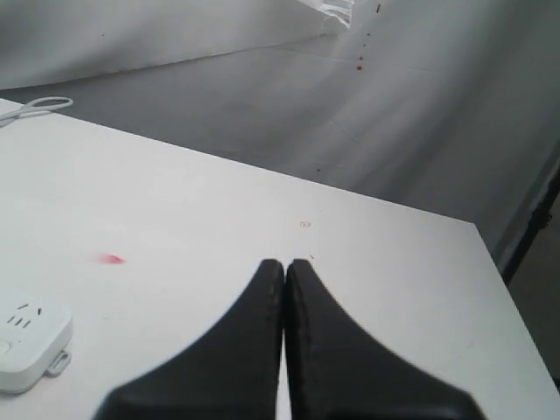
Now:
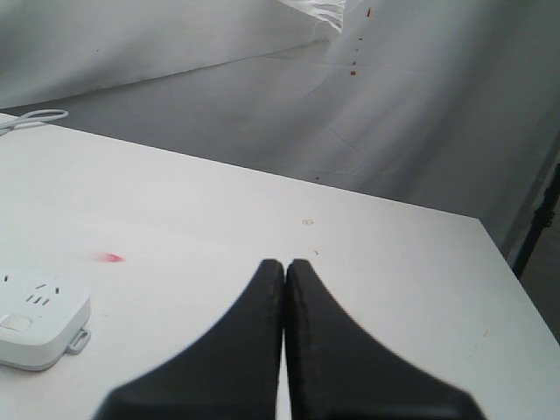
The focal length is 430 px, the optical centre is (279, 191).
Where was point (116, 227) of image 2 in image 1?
[118, 226]
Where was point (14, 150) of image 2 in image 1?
[19, 141]
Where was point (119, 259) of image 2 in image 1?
[119, 260]
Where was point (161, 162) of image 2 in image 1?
[163, 156]
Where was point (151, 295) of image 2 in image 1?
[150, 297]
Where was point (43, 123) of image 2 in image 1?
[48, 112]
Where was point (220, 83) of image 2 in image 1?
[225, 73]
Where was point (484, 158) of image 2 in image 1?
[485, 159]
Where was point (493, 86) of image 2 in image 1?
[498, 87]
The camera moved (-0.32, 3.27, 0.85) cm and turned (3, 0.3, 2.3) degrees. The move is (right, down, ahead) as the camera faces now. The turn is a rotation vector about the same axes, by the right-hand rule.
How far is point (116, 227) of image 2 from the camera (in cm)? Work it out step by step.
Match in image 1: (118, 226)
Lens distortion: small
With the camera's turn undone = (118, 226) rotated by (-3, -0.3, -2.3) degrees = (116, 255)
Parallax in y = 255 - 227 = 28 px
Pixels from centre = 255 - 191 = 64 px
Depth = (focal length * move down - pixels from centre * move ahead) / parallax = (430 * 3.27 - 64 * 0.85) / 28 = (1406.1 - 54.4) / 28 = 1351.7 / 28 = 48.3 cm
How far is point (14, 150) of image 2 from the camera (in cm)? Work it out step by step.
Match in image 1: (19, 141)
Lens distortion: small
With the camera's turn undone = (19, 141) rotated by (-3, -0.3, -2.3) degrees = (16, 174)
Parallax in y = 174 - 150 = 24 px
Pixels from centre = 174 - 191 = -17 px
Depth = (focal length * move down - pixels from centre * move ahead) / parallax = (430 * 3.27 - (-17) * 0.85) / 24 = (1406.1 - (-14.45)) / 24 = 1420.55 / 24 = 59.2 cm
